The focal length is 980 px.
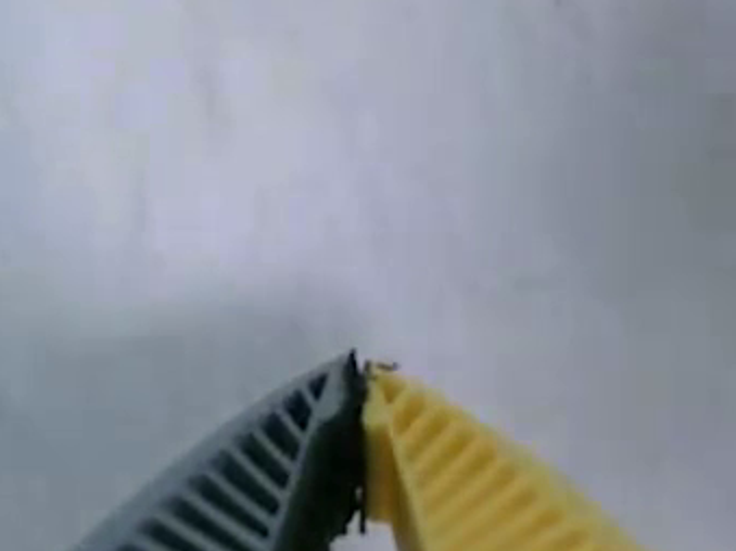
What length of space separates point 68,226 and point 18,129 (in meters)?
0.017

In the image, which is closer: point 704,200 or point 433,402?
point 433,402

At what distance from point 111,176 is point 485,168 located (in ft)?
0.185

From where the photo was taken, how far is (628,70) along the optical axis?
0.471 feet

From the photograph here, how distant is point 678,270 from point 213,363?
0.069 metres

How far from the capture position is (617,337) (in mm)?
141

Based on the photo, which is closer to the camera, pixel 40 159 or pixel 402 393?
pixel 402 393

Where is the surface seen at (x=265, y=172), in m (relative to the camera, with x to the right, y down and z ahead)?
(-0.015, -0.016, 0.148)

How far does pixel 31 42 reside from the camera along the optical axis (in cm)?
15.4

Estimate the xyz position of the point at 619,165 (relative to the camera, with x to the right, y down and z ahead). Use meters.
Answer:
(0.037, -0.016, 0.143)

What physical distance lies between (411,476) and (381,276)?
4.3 cm

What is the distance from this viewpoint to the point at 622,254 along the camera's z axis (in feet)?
0.464

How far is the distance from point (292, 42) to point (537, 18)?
3.8 cm

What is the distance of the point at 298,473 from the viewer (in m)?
0.107

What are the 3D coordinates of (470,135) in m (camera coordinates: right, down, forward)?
(0.015, -0.021, 0.145)

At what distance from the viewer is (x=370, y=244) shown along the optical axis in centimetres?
14.6

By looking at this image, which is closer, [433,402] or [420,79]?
[433,402]

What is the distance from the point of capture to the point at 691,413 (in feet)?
0.455

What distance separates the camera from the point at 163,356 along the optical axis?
148 millimetres

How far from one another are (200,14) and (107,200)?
0.032 m

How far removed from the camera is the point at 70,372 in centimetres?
14.9
